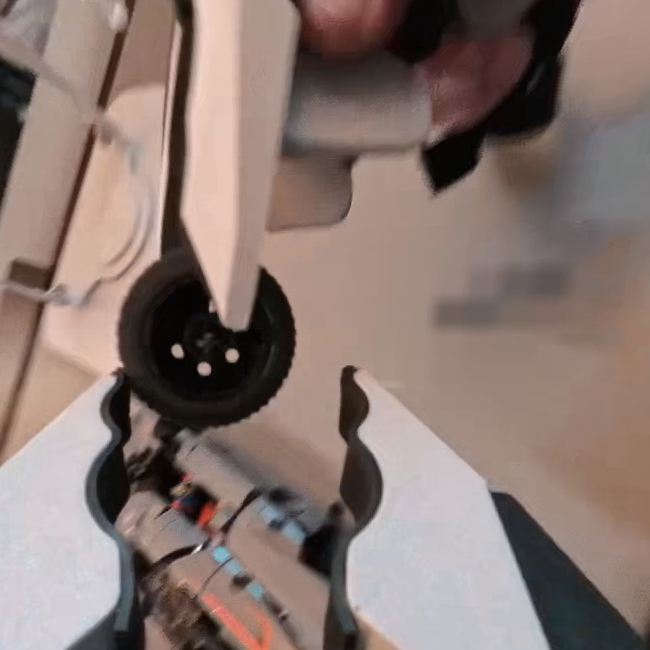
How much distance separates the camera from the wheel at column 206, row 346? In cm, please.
~13.1 cm
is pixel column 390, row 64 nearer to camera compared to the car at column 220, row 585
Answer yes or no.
yes
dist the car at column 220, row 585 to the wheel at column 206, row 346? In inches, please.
~5.2 in
